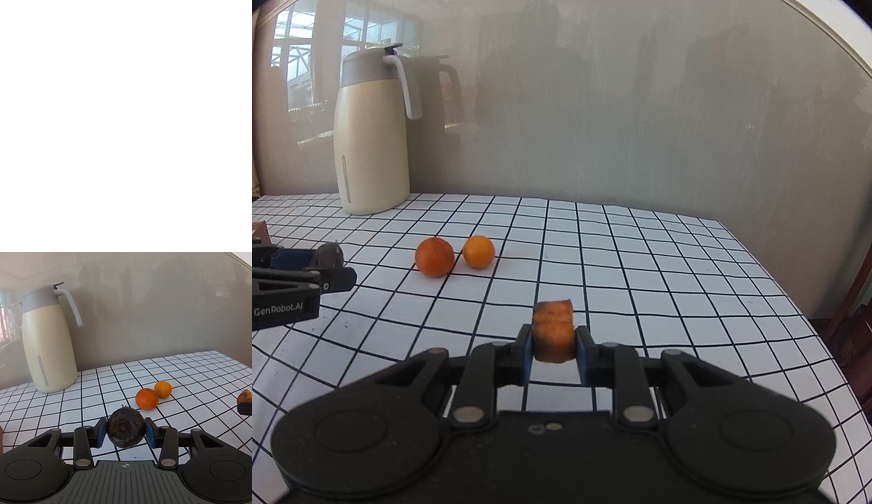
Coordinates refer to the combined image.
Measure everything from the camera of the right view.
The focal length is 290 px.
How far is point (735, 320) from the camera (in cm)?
26.2
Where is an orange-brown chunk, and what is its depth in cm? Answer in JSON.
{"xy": [553, 329], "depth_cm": 13.4}
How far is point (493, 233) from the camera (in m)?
0.376
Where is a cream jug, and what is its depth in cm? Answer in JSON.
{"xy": [368, 155], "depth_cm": 35.1}
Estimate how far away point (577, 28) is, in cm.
35.7
